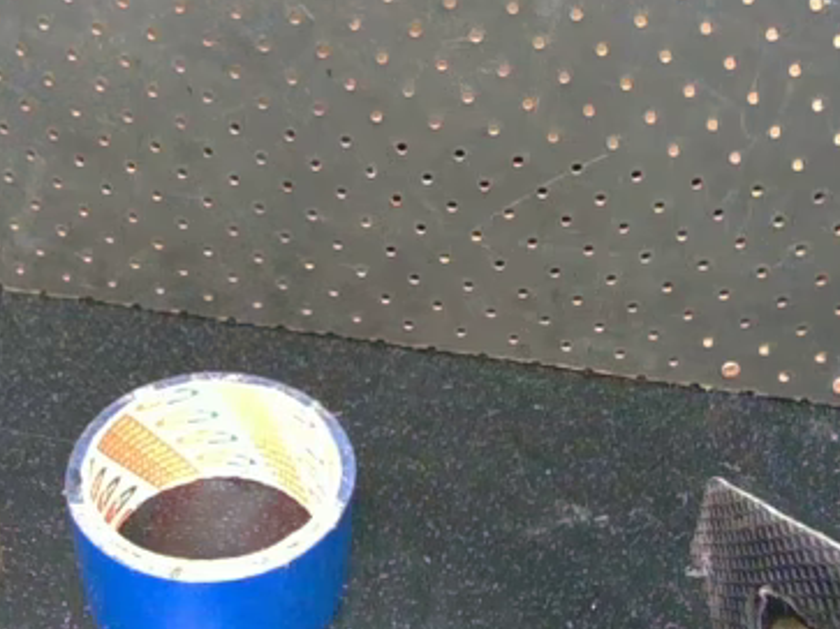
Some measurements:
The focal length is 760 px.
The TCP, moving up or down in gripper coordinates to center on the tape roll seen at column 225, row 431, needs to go 11.7 cm down.
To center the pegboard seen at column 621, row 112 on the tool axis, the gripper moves 11.1 cm to the right and 2.2 cm down.
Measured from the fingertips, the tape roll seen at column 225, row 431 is 19.4 cm away.
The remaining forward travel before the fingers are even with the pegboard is 24.0 cm.
